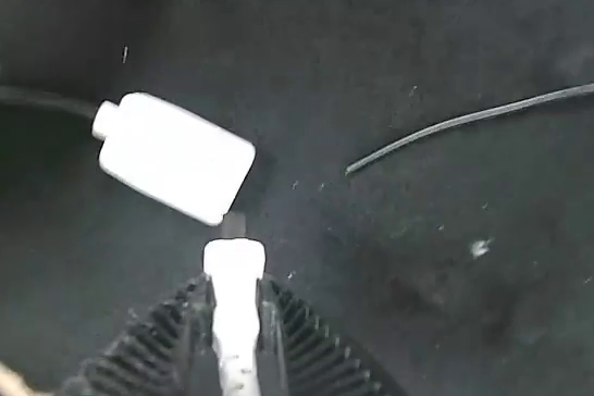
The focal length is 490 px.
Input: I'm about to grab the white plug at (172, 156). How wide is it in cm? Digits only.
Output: 3.3
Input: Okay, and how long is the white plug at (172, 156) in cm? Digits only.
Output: 5.7
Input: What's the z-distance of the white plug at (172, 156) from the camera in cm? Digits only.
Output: 17.3
